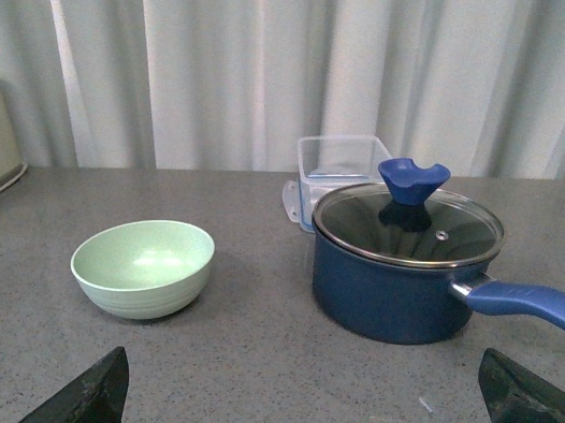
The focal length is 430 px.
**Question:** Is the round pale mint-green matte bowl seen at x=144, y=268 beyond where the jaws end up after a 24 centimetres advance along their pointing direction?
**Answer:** yes

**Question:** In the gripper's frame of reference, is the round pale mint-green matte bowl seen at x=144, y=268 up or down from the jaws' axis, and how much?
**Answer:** down by 16.9 centimetres

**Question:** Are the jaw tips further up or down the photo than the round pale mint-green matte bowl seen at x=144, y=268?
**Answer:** down

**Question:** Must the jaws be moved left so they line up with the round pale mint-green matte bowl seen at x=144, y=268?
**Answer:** yes

